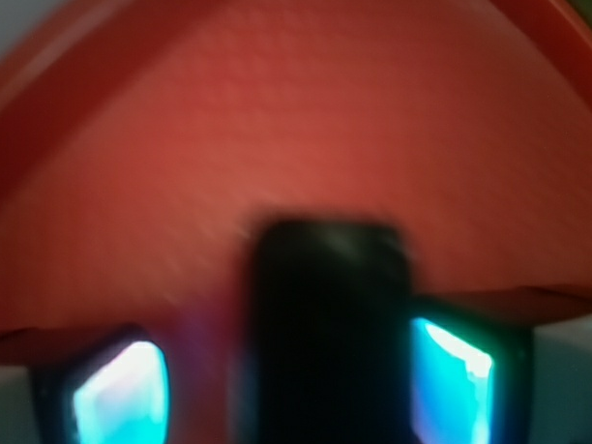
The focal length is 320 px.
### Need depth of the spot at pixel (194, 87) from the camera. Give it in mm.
83 mm

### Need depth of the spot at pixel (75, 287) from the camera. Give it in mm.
73 mm

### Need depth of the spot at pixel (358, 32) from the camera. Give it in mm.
92 mm

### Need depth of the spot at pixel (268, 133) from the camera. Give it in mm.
84 mm

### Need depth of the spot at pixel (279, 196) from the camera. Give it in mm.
83 mm

